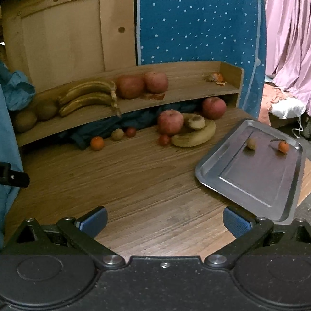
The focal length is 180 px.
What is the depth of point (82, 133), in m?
0.371
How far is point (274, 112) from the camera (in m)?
1.282
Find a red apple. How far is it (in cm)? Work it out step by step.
Position in the image: (170, 121)
Opposite edges: (157, 119), (183, 125)
Size in the image = sqrt((183 - 157)^2 + (125 - 119)^2) = 27 px
Actual size: about 5.9 cm
Distance from the camera = focal length * actual size / size in the image = 180 * 5.9 / 27 = 39.3 cm
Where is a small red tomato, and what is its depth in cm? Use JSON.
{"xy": [163, 140], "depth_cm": 38.7}
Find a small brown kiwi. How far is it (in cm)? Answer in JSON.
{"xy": [250, 143], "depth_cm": 37.8}
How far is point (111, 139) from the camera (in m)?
0.416
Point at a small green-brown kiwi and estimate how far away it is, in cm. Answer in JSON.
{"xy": [117, 133], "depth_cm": 40.1}
